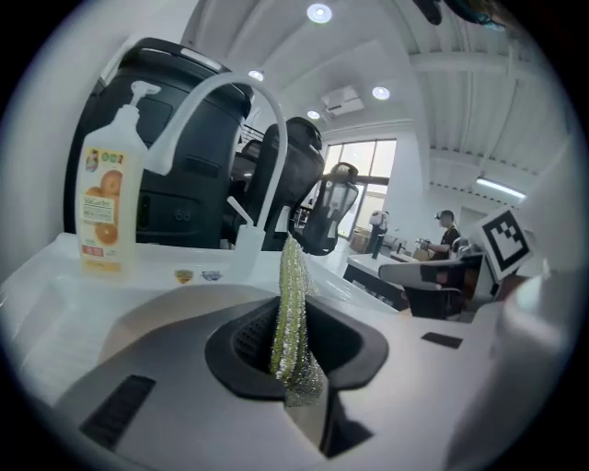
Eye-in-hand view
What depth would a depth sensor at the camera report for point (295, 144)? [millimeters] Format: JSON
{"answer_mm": 645}
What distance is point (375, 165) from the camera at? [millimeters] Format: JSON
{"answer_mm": 4246}
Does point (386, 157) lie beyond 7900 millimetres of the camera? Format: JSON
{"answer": false}
